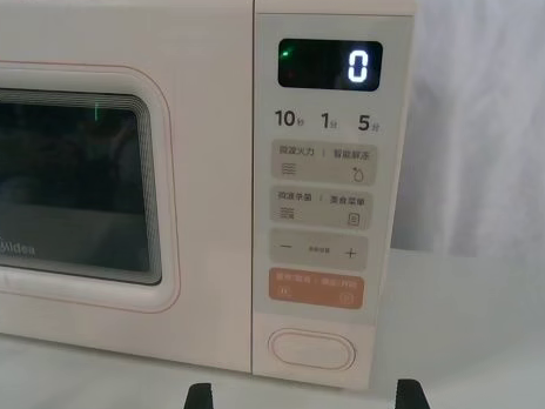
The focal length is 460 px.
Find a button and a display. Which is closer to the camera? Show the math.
Button: at (310, 349), depth ≈ 30.5 cm
Display: at (310, 62), depth ≈ 23.7 cm
Compare the depths: 23.7 < 30.5
Closer to the camera: display
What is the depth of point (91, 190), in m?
0.298
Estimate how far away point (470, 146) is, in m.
0.580
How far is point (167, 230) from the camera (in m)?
0.295
